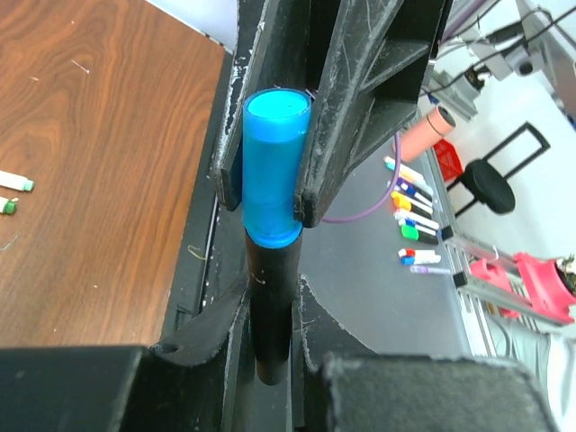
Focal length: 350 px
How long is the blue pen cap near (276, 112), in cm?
4.3 cm.
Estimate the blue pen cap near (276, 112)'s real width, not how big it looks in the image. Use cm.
1.3 cm.
